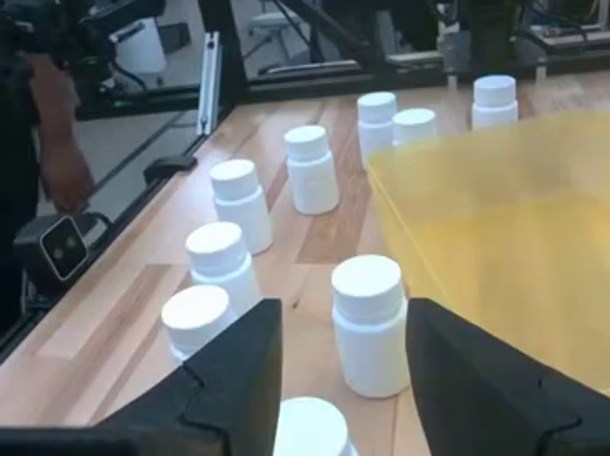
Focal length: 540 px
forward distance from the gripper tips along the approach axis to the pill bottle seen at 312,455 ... 0.05 meters.
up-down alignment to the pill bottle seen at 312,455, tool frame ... Down: 0.09 meters.
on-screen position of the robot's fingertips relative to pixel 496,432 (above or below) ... Above.
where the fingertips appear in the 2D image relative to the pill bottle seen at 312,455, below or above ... Above.
